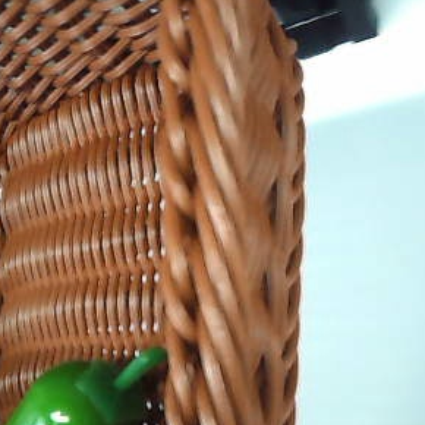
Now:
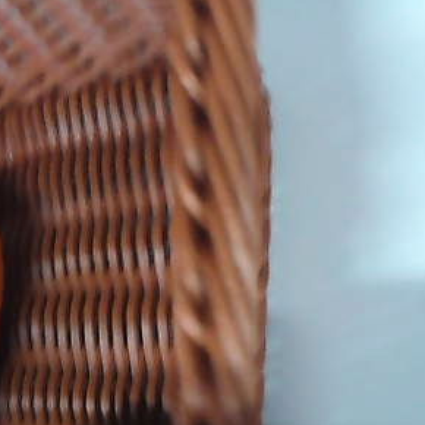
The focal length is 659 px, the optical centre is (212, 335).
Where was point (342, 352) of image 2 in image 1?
out of view
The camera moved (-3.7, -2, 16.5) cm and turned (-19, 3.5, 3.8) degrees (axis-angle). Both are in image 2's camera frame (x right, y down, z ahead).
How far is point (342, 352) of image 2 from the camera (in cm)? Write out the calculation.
Same point in image 1: out of view, so can't triangulate
Depth ~ 17.3 cm
